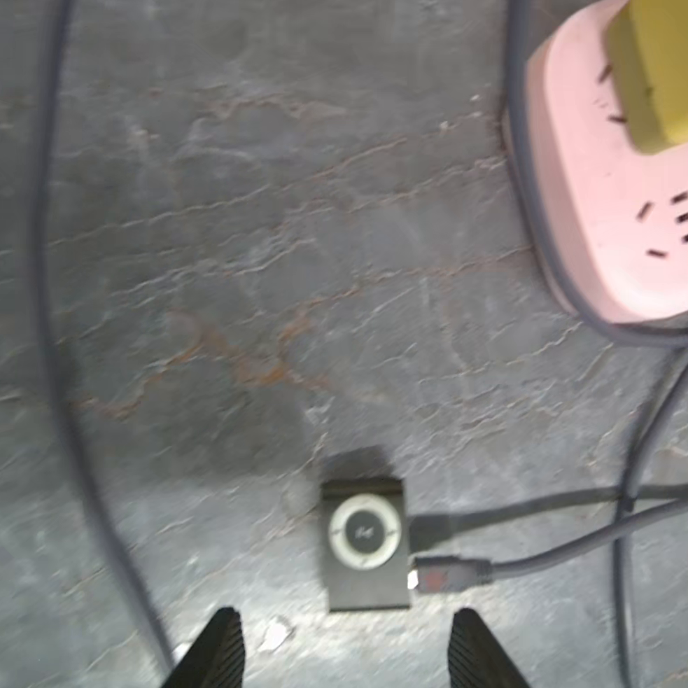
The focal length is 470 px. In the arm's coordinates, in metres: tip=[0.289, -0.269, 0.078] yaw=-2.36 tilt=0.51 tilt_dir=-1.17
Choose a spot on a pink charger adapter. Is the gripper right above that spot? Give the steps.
Pink charger adapter: at (675, 225)
Spot straight below the gripper: (299, 524)
Error right in the image ≈ 0.116 m
Error up in the image ≈ 0.093 m
Image right, in the arm's axes = (cos(yaw), sin(yaw)) = (cos(-2.36), sin(-2.36)) = (-0.710, -0.704)
Image up, in the arm's axes = (-sin(yaw), cos(yaw)) = (0.704, -0.710)
Move = error right · image right + error up · image up = 0.116 · (-0.710, -0.704) + 0.093 · (0.704, -0.710) = (-0.017, -0.148) m
Target = tip + move = (0.289, -0.269) + (-0.017, -0.148) = (0.272, -0.417) m
Length of the move = √((-0.017)² + (-0.148)²) = 0.149 m
Lined up (within 0.02 m)? 0.149 ≥ 0.02, so no
